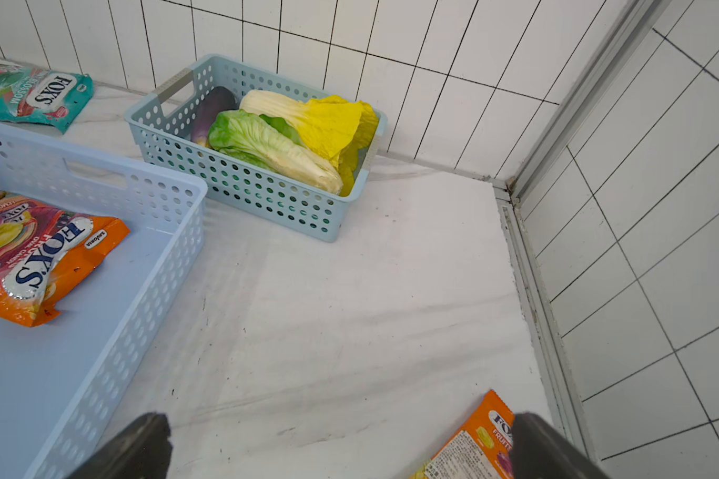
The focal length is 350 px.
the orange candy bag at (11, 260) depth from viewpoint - 33.2cm
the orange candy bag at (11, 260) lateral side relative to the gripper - left
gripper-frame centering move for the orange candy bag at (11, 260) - left 31.1cm / down 8.3cm
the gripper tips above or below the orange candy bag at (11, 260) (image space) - below
